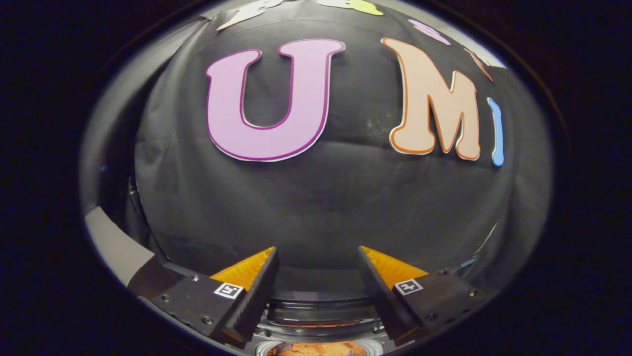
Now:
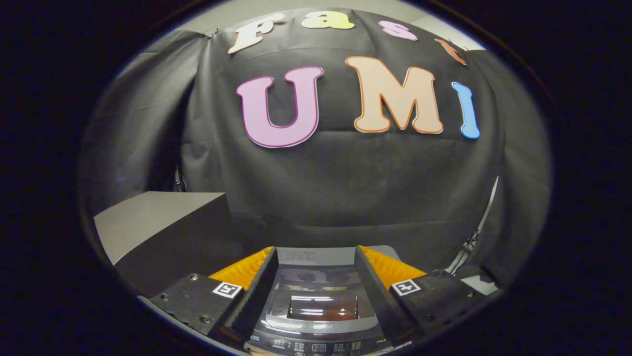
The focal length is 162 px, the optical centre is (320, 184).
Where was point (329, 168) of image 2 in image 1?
[332, 201]
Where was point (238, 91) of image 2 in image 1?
[208, 70]
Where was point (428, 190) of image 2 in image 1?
[448, 228]
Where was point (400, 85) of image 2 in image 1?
[448, 89]
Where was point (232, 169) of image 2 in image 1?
[191, 185]
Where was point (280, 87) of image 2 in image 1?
[270, 64]
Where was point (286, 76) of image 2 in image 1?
[283, 48]
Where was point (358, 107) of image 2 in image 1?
[395, 110]
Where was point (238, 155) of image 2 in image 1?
[198, 167]
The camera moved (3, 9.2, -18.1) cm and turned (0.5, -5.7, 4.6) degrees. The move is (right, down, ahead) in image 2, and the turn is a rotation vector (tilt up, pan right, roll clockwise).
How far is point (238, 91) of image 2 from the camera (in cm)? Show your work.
Same point in image 1: (208, 70)
Lens distortion: too large to triangulate
Depth ~ 40.8 cm
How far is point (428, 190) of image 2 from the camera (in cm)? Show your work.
Same point in image 1: (448, 228)
Lens distortion: too large to triangulate
Depth ~ 48.0 cm
